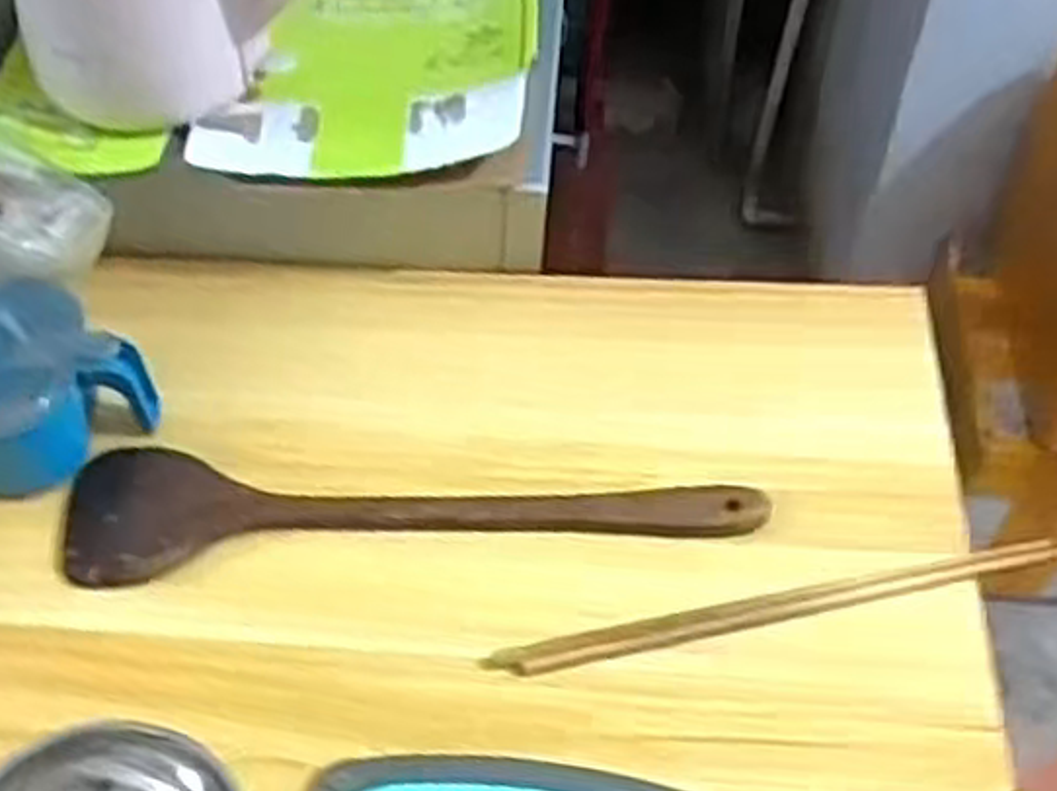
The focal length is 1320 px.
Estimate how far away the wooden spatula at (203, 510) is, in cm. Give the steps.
Opposite edges: (63, 514), (771, 514)
Actual size ≈ 38.4 cm
Size in pixels = 771 − 63 = 708 px
Distance from the camera = focal length × actual size ÷ size in pixels = 1320 × 38.4 ÷ 708 = 71.6 cm
